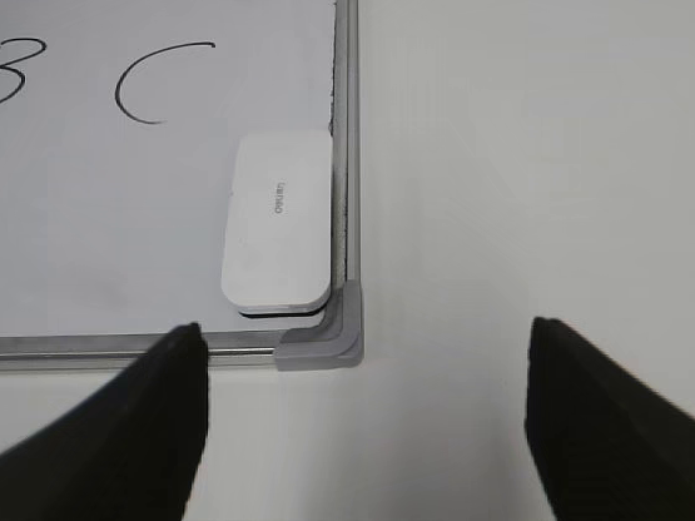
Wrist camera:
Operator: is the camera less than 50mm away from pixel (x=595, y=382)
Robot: no
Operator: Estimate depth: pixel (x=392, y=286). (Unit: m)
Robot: 0.368
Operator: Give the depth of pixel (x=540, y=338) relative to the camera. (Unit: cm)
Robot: 11.2
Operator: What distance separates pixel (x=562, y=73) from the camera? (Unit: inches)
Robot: 17.8
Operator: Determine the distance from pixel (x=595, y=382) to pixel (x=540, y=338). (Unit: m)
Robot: 0.020
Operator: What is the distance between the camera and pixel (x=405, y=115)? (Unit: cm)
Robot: 44.2
